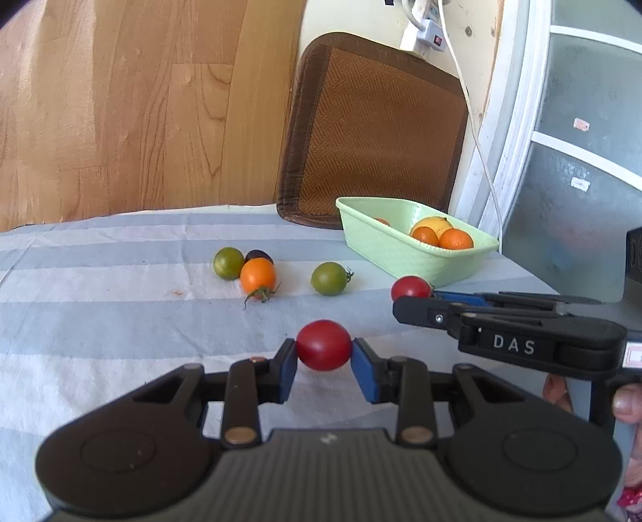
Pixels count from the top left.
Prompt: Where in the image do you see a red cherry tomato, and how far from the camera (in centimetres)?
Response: (324, 345), 15 centimeters

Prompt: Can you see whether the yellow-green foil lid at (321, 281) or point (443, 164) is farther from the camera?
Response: not in the image

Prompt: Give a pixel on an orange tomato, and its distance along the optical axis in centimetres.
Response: (258, 275), 23 centimeters

